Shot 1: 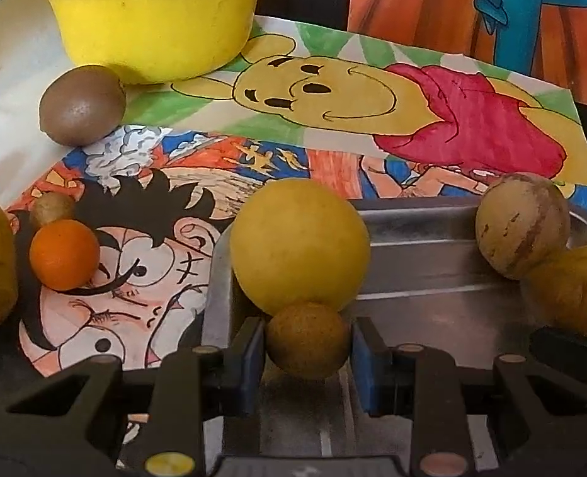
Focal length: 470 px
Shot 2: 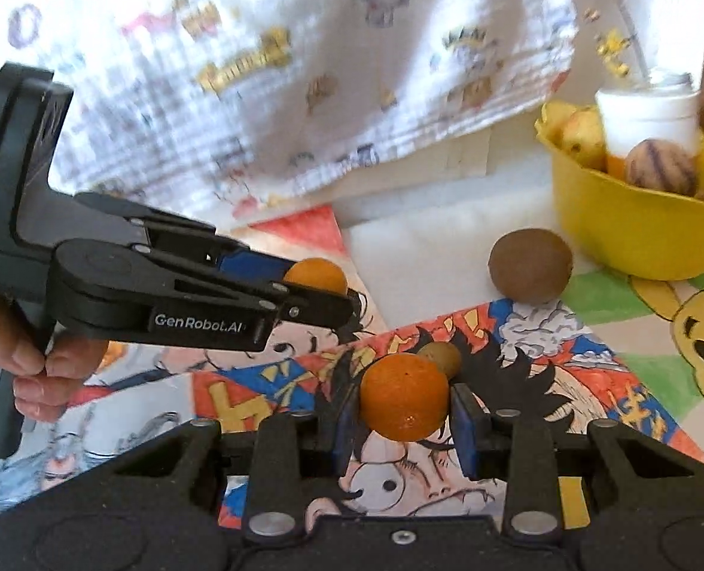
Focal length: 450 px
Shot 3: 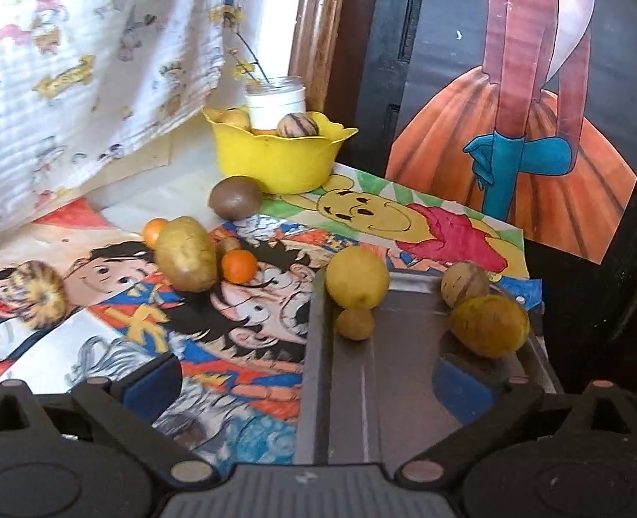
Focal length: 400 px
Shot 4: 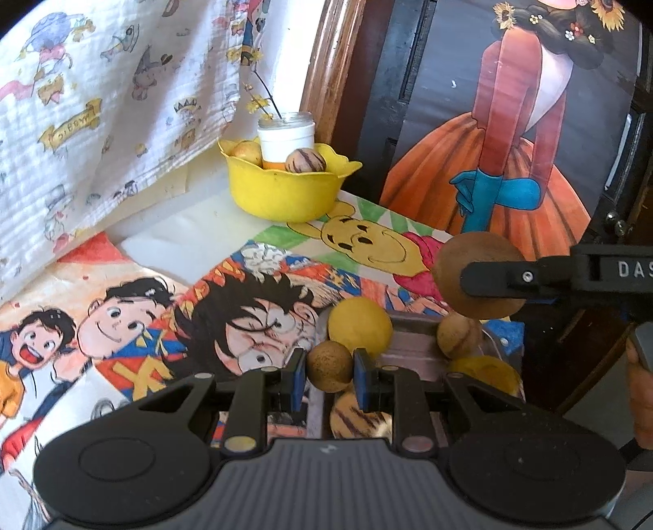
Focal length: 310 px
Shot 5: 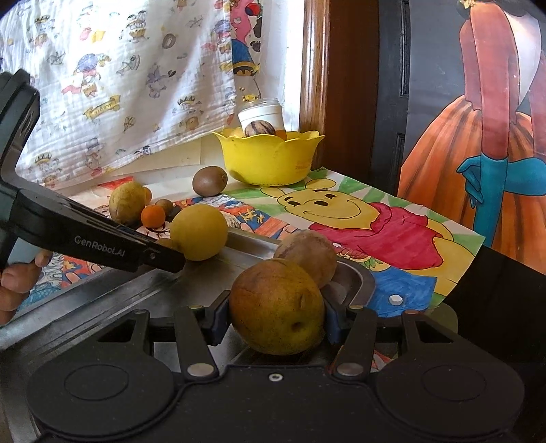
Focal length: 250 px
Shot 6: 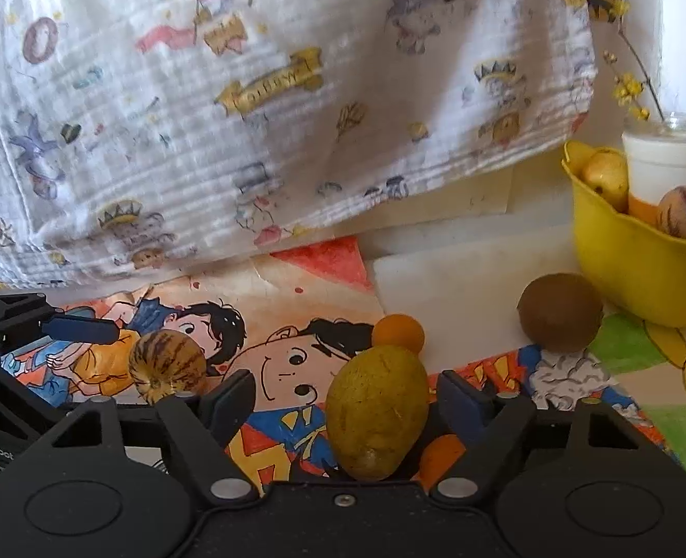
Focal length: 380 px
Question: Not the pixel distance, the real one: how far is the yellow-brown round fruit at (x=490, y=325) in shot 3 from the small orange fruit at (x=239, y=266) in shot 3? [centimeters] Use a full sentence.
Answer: distance from the yellow-brown round fruit at (x=490, y=325) in shot 3 to the small orange fruit at (x=239, y=266) in shot 3 is roughly 21.8 cm

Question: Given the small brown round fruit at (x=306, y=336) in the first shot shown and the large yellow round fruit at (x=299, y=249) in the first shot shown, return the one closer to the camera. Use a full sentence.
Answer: Of the small brown round fruit at (x=306, y=336) in the first shot shown and the large yellow round fruit at (x=299, y=249) in the first shot shown, the one in front from the camera's view is the small brown round fruit.

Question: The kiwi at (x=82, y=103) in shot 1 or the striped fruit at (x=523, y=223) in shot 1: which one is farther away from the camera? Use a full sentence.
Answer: Of the kiwi at (x=82, y=103) in shot 1 and the striped fruit at (x=523, y=223) in shot 1, the camera is farther from the kiwi.

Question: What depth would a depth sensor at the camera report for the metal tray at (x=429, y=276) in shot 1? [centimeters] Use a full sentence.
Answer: The metal tray at (x=429, y=276) in shot 1 has a depth from the camera of 21.3 cm.

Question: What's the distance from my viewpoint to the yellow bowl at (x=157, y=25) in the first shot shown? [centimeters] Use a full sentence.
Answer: Measured from the camera, the yellow bowl at (x=157, y=25) in the first shot shown is 29.8 cm away.

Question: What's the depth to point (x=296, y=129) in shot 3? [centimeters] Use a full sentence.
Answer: From the look of it, point (x=296, y=129) in shot 3 is 46.0 cm from the camera.

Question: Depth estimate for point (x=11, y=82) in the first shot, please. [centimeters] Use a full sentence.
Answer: Point (x=11, y=82) in the first shot lies at roughly 35.5 cm from the camera.

